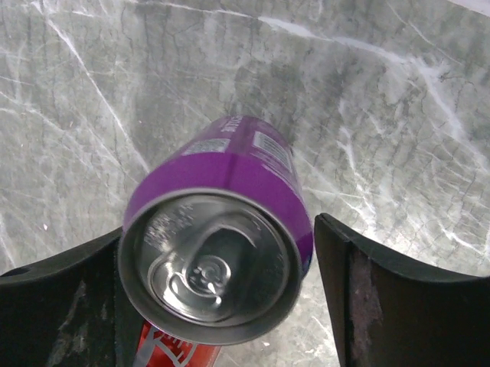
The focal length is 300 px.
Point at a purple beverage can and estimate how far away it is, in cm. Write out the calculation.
Pixel: (215, 254)
Edges: (118, 262), (305, 209)
Size in pixels = √((305 - 118)² + (262 - 209)²) = 194 px
True size ≈ 6.5 cm
Depth = focal length · true size / size in pixels = 300 · 6.5 / 194 = 10.1 cm
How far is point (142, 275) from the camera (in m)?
0.10
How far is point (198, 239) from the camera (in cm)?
9.2
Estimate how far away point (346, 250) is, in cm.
9.9
